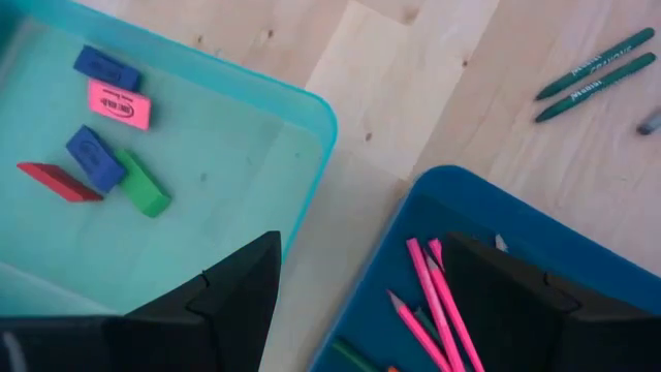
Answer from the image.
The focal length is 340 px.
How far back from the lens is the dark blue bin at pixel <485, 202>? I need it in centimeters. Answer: Along the camera's viewing axis, the dark blue bin at pixel <485, 202> is 19.5 centimeters out.
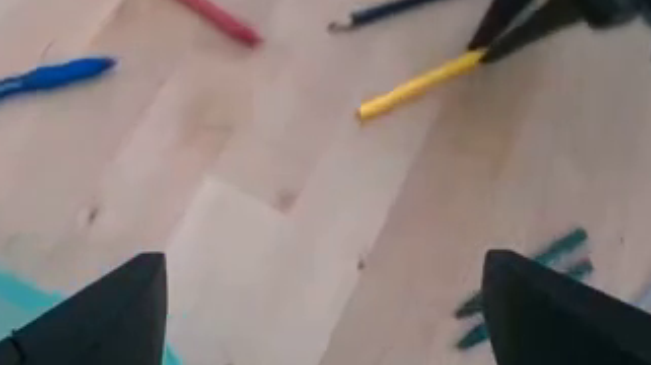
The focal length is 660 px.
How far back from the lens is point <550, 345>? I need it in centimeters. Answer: Along the camera's viewing axis, point <550, 345> is 8.9 centimeters out.
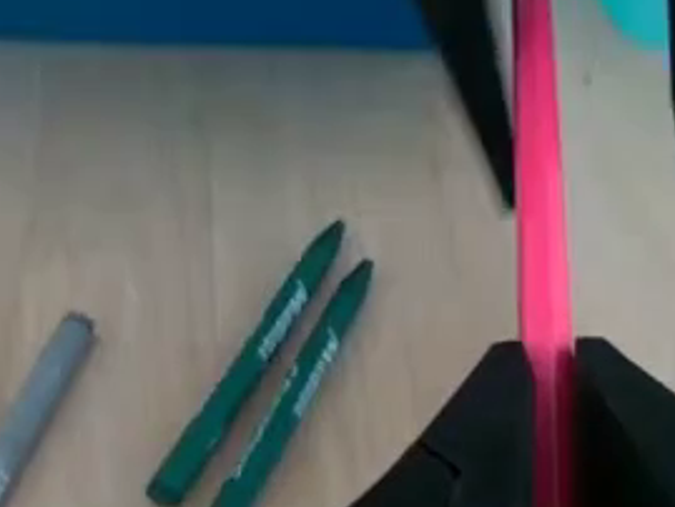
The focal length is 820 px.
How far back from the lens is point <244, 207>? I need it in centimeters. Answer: Along the camera's viewing axis, point <244, 207> is 23.7 centimeters out.
